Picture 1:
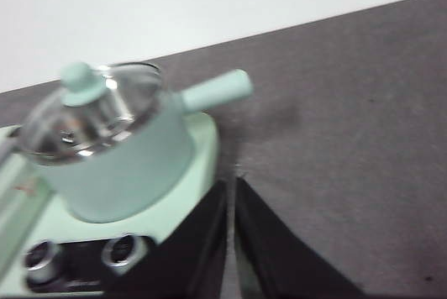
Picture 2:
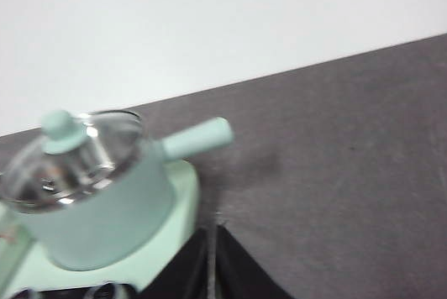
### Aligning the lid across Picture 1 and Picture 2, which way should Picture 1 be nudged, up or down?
Down.

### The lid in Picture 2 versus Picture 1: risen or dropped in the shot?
Dropped.

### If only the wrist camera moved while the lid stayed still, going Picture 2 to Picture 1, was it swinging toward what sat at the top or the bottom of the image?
The bottom.

